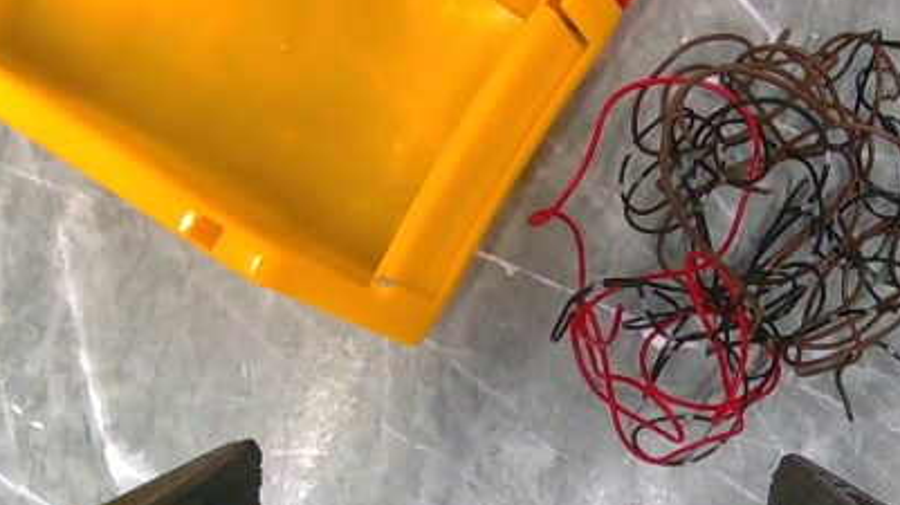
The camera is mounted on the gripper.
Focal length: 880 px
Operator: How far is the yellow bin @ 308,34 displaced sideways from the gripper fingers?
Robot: Left 0.074 meters
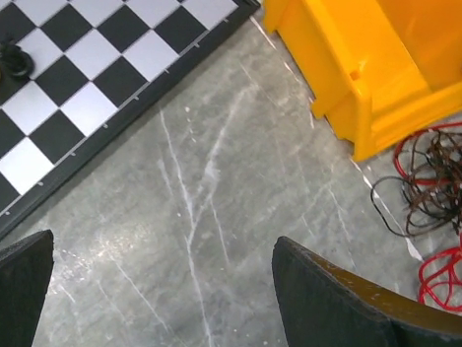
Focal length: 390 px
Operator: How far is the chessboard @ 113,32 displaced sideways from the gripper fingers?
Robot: Left 0.053 meters
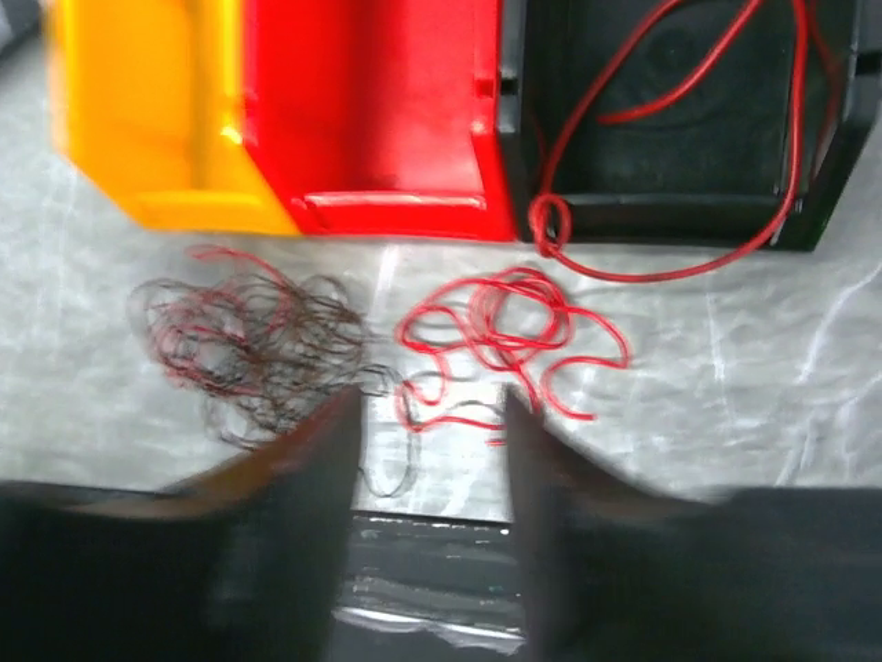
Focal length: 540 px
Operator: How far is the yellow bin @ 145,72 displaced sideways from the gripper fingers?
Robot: Left 0.178 meters
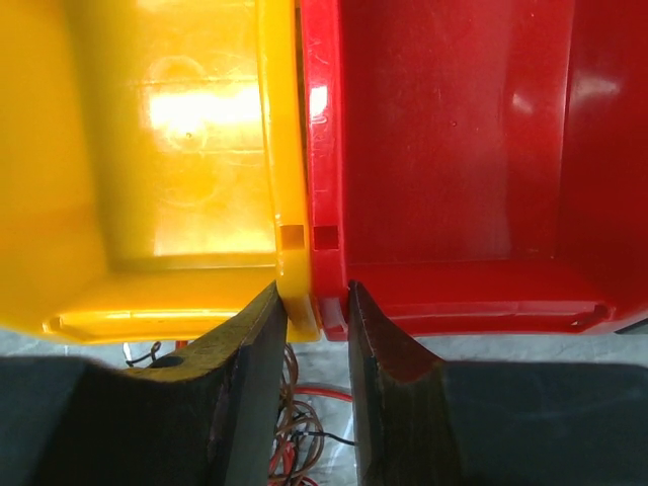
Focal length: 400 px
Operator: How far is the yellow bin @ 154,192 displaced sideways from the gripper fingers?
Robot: Left 0.080 meters
